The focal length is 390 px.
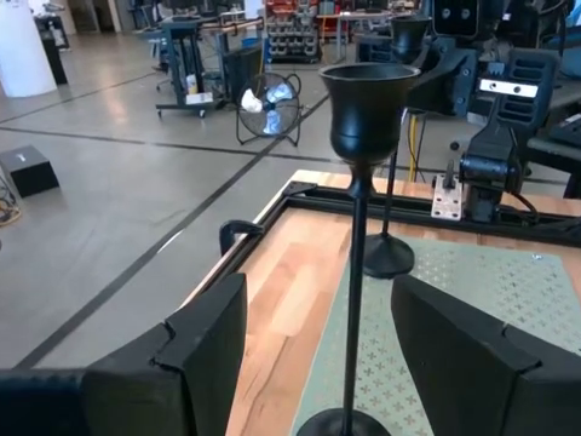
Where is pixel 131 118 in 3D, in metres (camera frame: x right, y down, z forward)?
(-1.825, -1.142, 4.453)

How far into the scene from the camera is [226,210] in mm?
2655

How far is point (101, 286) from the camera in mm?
2039

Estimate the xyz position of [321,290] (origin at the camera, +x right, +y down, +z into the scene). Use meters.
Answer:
(0.046, 0.108, 0.587)

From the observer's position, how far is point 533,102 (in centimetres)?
32.9

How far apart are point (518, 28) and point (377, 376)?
1.280ft

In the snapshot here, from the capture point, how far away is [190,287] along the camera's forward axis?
78.74 inches

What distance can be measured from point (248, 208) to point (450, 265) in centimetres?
211.5

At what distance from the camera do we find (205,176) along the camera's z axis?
3115 mm

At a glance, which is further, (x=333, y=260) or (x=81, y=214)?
(x=81, y=214)

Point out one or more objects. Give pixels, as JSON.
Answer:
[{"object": "thin stem", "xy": [355, 291]}]

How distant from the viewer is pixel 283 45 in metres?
4.850

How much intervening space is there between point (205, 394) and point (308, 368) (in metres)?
0.429

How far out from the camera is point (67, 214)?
8.835 feet

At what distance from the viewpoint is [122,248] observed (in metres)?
2.325

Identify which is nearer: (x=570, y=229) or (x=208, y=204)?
(x=570, y=229)

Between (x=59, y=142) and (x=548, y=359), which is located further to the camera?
(x=59, y=142)

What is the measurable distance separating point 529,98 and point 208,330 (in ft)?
1.173
